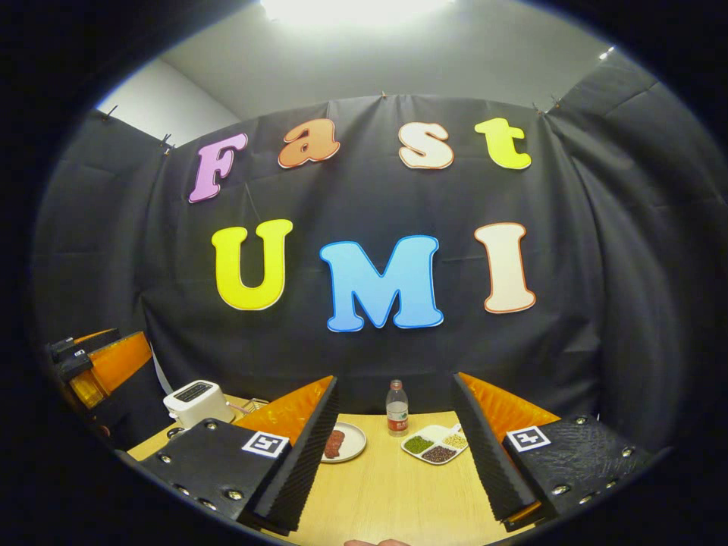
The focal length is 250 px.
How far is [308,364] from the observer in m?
0.719

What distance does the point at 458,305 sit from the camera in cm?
67.1

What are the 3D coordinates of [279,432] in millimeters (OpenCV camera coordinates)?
(-38, 75, 77)

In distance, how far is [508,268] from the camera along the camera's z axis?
63.6 cm

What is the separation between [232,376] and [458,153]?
47.15 inches

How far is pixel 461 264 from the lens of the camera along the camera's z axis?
67.7 cm

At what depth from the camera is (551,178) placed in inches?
24.37

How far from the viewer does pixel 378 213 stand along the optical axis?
717mm

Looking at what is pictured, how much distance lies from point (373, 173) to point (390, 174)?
0.054m

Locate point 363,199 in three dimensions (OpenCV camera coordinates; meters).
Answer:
(-0.005, -0.257, 0.724)

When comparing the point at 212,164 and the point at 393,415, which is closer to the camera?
the point at 393,415

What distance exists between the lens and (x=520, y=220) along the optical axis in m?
0.642

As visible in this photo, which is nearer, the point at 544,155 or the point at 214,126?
the point at 544,155

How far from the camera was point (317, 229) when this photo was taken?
0.737m

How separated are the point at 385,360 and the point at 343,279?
30.8 centimetres

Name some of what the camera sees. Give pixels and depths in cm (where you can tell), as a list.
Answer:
- plate (345,443): 53.3 cm
- toaster (198,401)
- divided dish (437,445): 46.9 cm
- bottle (397,409): 55.8 cm

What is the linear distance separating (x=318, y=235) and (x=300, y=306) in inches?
10.00

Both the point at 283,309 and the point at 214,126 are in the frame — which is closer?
the point at 283,309
